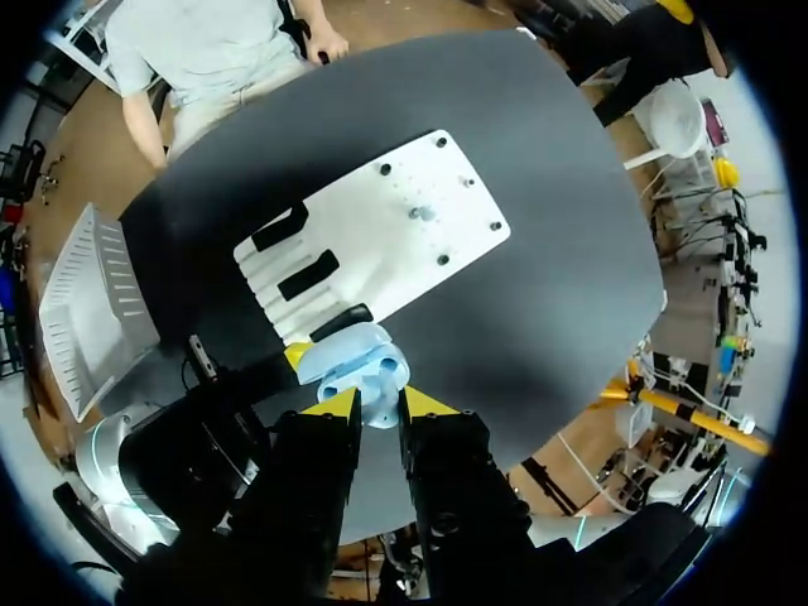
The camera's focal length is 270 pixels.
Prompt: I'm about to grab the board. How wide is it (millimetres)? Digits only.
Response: 159

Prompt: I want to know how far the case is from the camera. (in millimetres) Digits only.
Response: 125

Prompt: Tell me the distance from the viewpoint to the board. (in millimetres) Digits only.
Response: 290

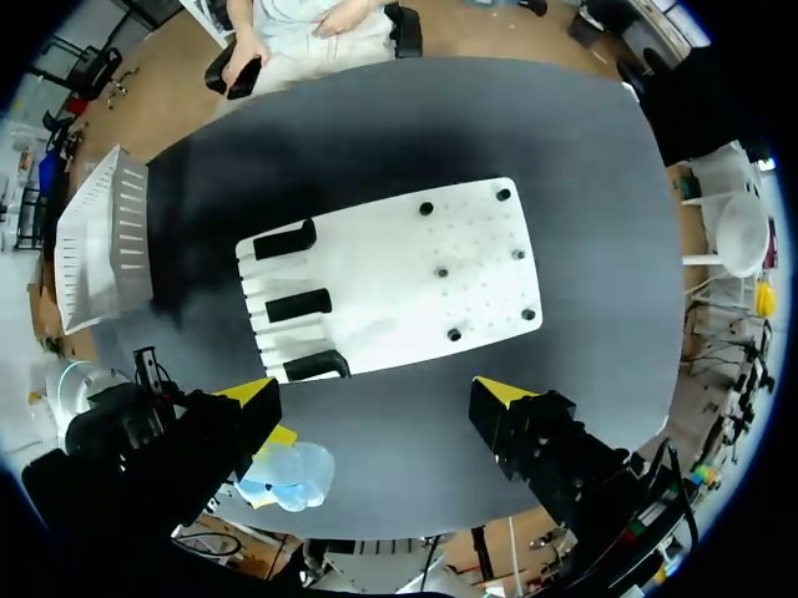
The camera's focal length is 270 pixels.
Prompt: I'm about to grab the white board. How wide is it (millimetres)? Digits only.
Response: 160

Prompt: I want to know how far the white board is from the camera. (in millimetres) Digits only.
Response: 242

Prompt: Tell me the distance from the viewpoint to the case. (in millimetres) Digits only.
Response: 84

